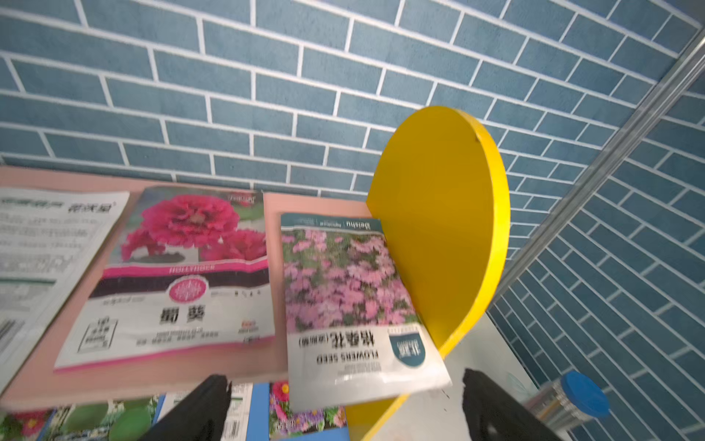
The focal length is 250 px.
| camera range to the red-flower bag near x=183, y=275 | 19 centimetres |
